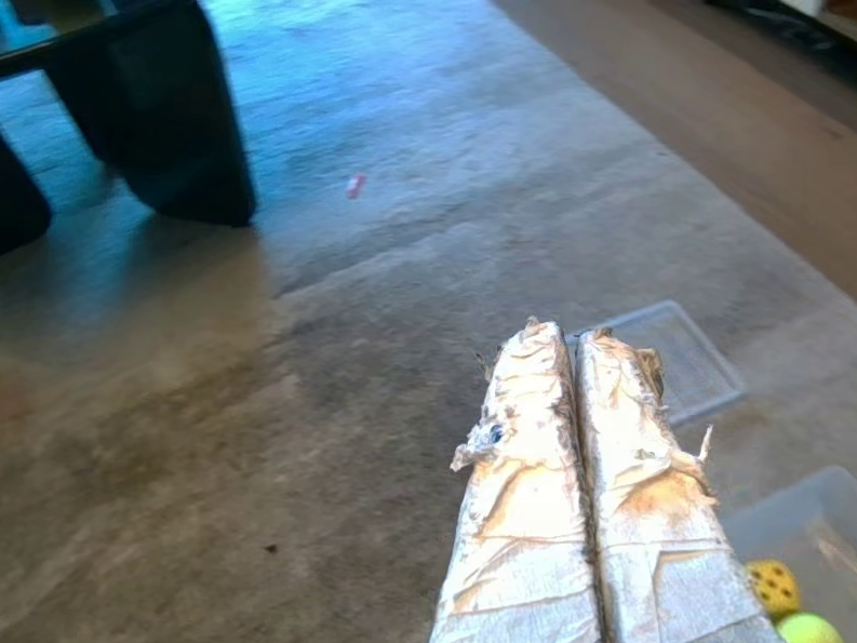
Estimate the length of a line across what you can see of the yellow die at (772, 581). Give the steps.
Actual size ≈ 5.4 cm
Edges: (765, 560), (785, 615)
Size in pixels = sqrt((785 - 765)^2 + (615 - 560)^2) = 59 px
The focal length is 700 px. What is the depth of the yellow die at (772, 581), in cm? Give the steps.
Depth = focal length * actual size / size in pixels = 700 * 5.4 / 59 = 64.1 cm
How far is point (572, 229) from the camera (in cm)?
110.6
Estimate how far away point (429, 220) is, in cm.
114.3
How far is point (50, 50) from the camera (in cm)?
67.2
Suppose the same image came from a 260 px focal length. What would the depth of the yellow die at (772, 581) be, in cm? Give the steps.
Depth = focal length * actual size / size in pixels = 260 * 5.4 / 59 = 23.8 cm
